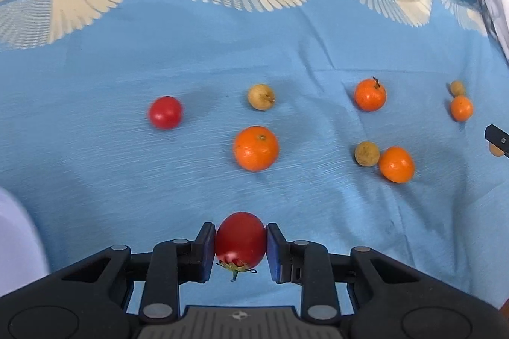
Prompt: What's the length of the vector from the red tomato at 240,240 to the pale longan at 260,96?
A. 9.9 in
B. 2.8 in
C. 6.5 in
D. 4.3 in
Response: C. 6.5 in

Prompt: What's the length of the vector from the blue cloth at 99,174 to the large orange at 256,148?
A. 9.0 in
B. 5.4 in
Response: B. 5.4 in

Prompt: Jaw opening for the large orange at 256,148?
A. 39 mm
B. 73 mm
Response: A. 39 mm

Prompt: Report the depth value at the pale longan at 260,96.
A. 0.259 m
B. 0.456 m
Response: A. 0.259 m

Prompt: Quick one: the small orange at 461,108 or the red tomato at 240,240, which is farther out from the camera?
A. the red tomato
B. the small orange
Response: B. the small orange

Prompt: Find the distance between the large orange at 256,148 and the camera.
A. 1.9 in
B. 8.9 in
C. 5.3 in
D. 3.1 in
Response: B. 8.9 in

